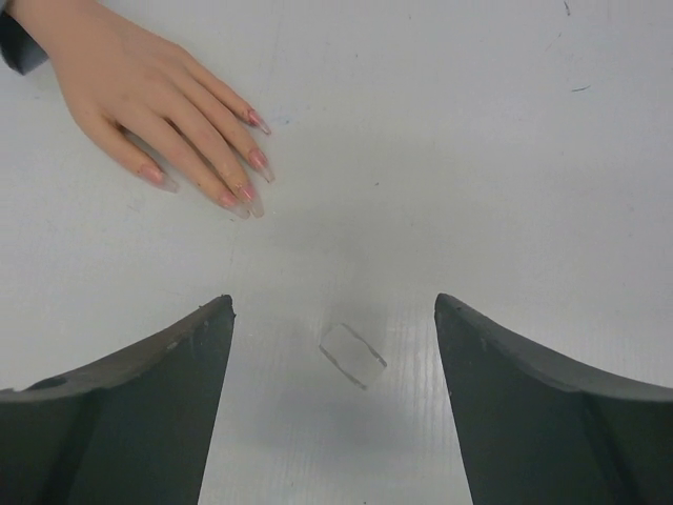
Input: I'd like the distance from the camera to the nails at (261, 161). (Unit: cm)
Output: Depth: 27.4 cm.
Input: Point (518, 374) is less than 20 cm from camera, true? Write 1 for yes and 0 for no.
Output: 1
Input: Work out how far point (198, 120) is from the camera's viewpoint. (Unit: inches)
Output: Looks like 10.4 in.
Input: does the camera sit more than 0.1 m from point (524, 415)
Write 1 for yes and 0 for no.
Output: 0
